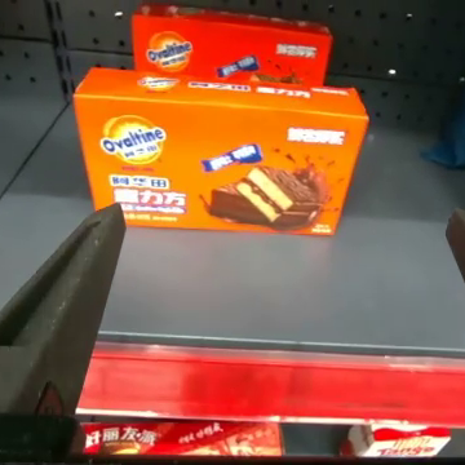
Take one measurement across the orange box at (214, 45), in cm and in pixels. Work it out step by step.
Actual size ≈ 17.1 cm
Edge pixels: (134, 35), (327, 59)
Size in the image = √((327 - 134)² + (59 - 35)²) = 194 px
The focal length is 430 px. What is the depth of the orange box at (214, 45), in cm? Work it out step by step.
Distance = focal length · actual size / size in the image = 430 · 17.1 / 194 = 37.9 cm
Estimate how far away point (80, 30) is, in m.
0.397
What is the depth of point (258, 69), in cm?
38.6
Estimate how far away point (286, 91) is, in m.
0.264
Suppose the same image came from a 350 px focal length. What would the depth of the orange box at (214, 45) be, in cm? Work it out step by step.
Distance = focal length · actual size / size in the image = 350 · 17.1 / 194 = 30.9 cm
